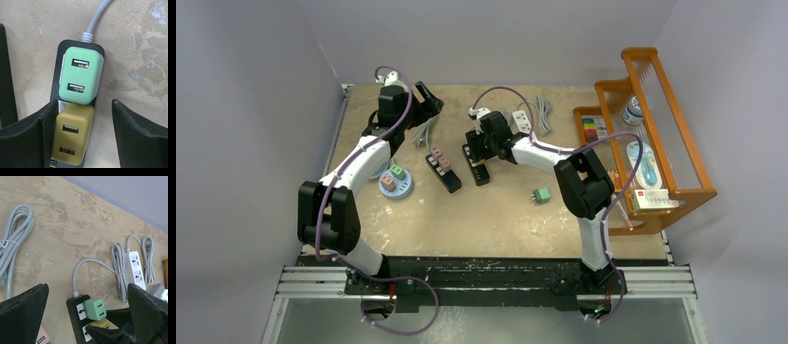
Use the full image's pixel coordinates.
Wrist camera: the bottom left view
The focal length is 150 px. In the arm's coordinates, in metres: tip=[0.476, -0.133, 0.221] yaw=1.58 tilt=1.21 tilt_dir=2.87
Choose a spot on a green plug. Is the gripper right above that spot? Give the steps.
Green plug: at (95, 309)
Where the gripper would land: (32, 296)
Offset right in the image: about 0.107 m
Offset up in the image: about -0.024 m
Image right, in the arm's axes = (cos(yaw), sin(yaw)) = (cos(1.58), sin(1.58)) = (-0.009, 1.000)
Image up, in the arm's axes = (-sin(yaw), cos(yaw)) = (-1.000, -0.009)
Move = offset right * image right + offset up * image up = 0.107 * (-0.009, 1.000) + (-0.024) * (-1.000, -0.009) = (0.023, 0.107) m
Target = tip + move = (0.476, -0.133) + (0.023, 0.107) = (0.499, -0.026) m
Distance to move = sqrt(0.023^2 + 0.107^2) = 0.109 m
Lined up (within 0.02 m)? 0.109 >= 0.02, so no
